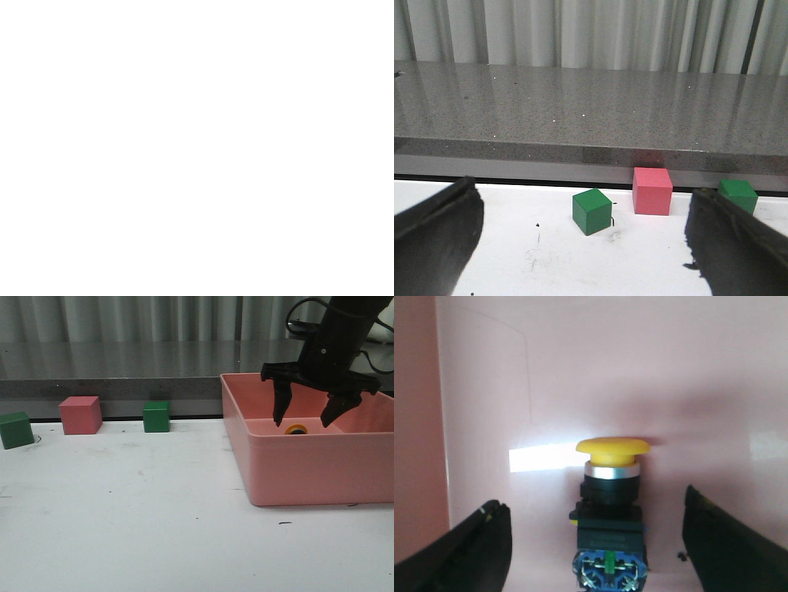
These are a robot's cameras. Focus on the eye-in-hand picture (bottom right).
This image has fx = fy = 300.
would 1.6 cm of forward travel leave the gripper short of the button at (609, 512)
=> Yes.
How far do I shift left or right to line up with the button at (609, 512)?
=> 0.7 cm right.
